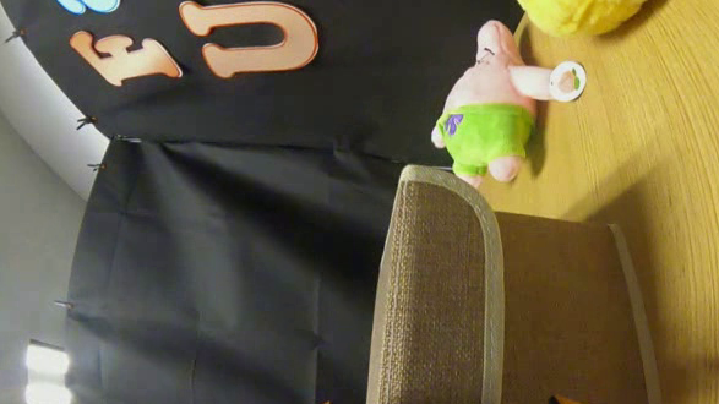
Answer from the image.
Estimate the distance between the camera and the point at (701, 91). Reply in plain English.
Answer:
The point at (701, 91) appears at a camera distance of 0.175 m.
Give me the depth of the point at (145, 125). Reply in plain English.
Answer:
Looking through the camera, the point at (145, 125) is about 1.239 m away.
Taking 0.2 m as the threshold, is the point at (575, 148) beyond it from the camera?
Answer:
yes
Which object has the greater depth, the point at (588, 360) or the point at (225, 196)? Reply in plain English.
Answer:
Checking the point at (588, 360) against the point at (225, 196), the farther from the camera turns out to be the point at (225, 196).
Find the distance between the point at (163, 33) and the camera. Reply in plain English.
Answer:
The range from the camera to the point at (163, 33) is 0.811 m.
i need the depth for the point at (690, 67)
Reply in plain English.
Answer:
The point at (690, 67) appears at a camera distance of 0.184 m.
